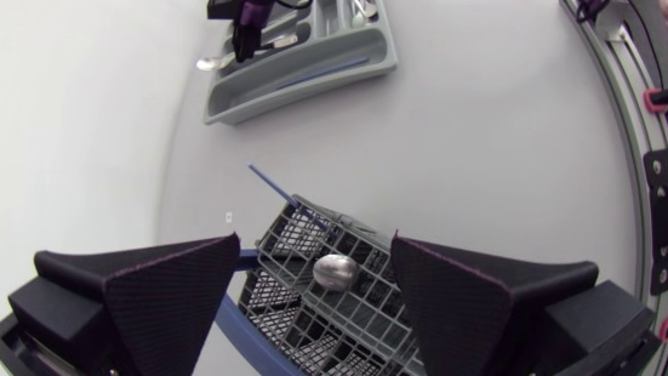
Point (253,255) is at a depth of 23.8 centimetres.
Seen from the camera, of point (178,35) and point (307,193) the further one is point (178,35).
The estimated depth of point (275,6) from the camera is 49.4 centimetres.
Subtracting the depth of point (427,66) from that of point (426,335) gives -27.1 centimetres.
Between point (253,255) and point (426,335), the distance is 19.3 centimetres.
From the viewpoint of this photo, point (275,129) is 44.8 centimetres away.
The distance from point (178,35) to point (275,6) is 37.5 centimetres.
